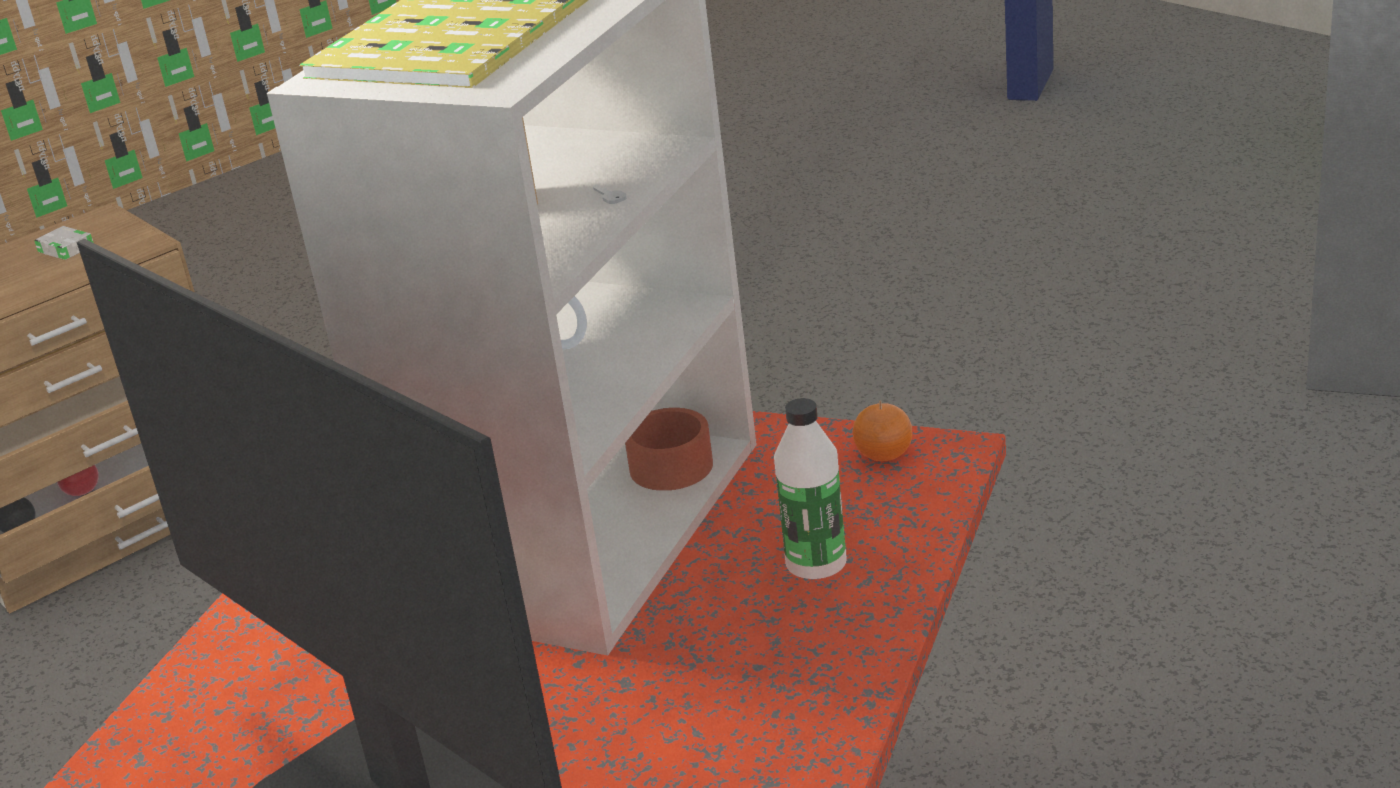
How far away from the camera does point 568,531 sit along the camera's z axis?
163.9cm

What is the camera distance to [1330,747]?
2.568 m

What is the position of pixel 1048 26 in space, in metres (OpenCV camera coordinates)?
(0.933, -0.984, 4.785)

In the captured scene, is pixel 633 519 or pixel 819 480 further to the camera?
pixel 633 519

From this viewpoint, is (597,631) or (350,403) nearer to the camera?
(350,403)

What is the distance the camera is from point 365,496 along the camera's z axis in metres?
1.299

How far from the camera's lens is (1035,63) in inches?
184.37

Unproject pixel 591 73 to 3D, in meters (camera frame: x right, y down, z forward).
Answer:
(-0.110, -0.325, 1.813)

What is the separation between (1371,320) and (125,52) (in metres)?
3.152

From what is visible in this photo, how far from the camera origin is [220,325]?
135.1cm

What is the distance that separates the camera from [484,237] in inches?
59.07

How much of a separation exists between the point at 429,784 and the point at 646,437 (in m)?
0.535

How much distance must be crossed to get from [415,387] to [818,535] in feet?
1.374

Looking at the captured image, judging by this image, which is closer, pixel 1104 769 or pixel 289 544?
pixel 289 544

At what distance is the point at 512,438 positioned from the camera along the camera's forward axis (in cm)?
160.7

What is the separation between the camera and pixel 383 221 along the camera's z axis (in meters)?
1.536

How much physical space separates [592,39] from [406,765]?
64.2 centimetres
